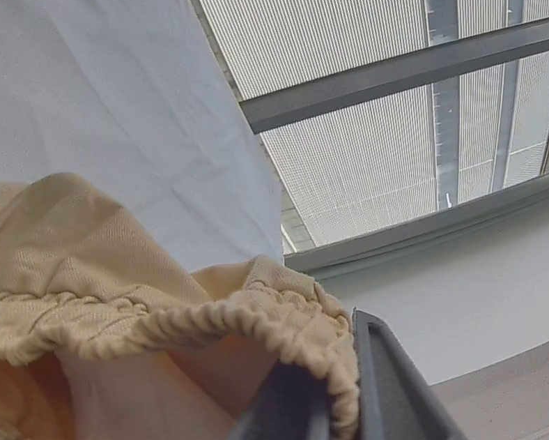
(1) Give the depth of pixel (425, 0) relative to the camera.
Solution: 1.14 m
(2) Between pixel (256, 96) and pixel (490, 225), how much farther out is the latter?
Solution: 0.49 m
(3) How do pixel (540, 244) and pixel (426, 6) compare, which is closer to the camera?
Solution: Pixel (426, 6)
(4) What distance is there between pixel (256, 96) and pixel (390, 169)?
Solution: 0.77 m
